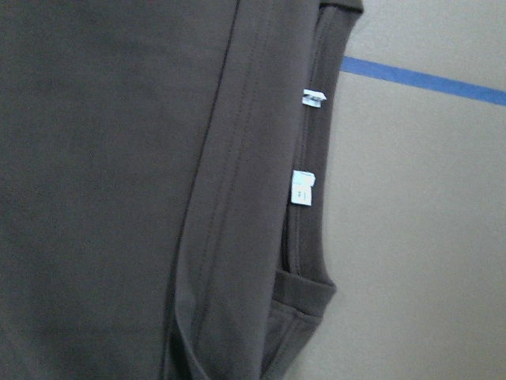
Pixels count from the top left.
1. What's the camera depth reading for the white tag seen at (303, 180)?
about 20.8cm
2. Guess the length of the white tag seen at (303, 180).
about 1.8cm
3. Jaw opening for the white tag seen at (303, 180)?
about 1.2cm
